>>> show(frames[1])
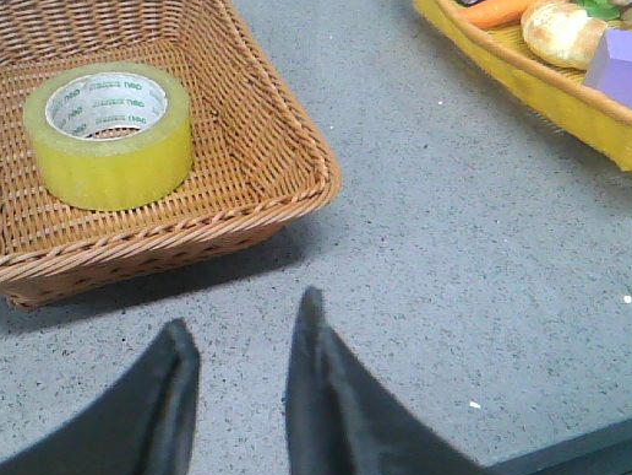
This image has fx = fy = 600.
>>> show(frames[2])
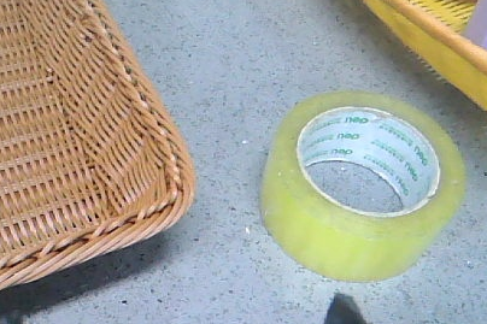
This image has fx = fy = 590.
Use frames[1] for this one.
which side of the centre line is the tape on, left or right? left
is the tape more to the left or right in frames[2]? right
